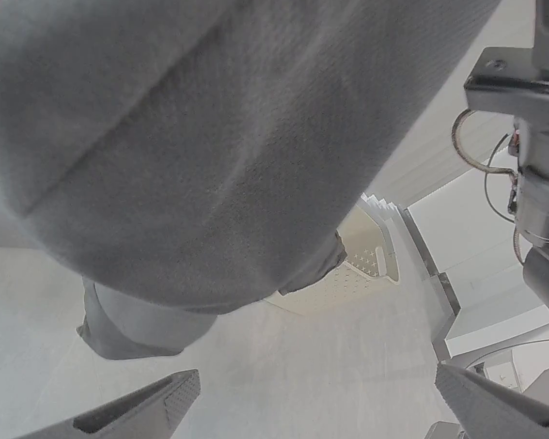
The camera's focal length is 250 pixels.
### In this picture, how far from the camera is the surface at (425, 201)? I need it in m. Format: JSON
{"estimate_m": 2.106}

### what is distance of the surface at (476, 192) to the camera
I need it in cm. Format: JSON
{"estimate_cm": 176.5}

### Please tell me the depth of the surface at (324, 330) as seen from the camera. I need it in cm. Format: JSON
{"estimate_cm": 83.9}

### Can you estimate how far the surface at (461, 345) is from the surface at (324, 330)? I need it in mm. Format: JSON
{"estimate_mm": 1131}

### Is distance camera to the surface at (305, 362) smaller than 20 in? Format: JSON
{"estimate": false}

